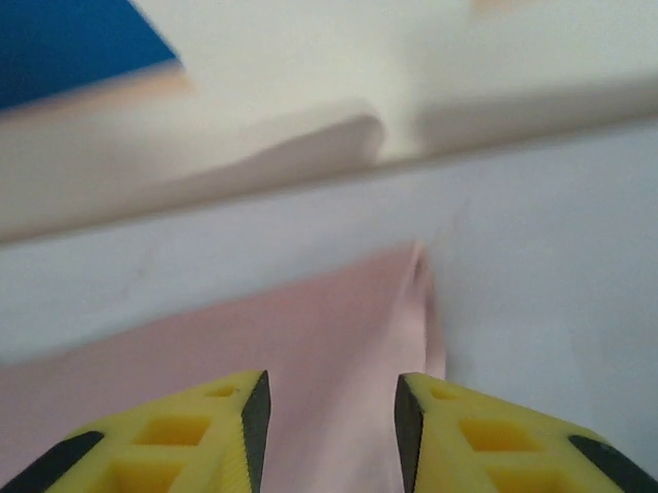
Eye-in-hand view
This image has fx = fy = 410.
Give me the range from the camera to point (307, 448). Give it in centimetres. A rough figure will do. 24 centimetres
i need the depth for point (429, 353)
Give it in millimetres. 238 millimetres
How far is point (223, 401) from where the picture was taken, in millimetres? 75 millimetres
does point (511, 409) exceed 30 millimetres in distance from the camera Yes
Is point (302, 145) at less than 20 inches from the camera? Yes
